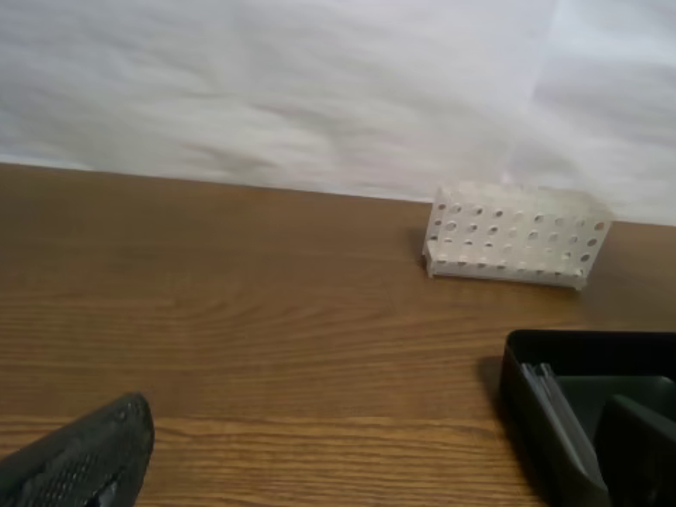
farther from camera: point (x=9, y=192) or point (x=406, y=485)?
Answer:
Point (x=9, y=192)
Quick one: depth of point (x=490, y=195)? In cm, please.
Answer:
46.9 cm
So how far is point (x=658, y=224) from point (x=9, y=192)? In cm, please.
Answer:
90.5 cm
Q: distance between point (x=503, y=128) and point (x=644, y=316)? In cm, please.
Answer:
29.7 cm
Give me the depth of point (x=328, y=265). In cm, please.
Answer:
48.6 cm
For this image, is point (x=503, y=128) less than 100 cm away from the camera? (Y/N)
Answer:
Y
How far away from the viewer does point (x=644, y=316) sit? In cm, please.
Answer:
46.3 cm
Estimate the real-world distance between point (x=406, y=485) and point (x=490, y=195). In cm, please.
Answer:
30.5 cm
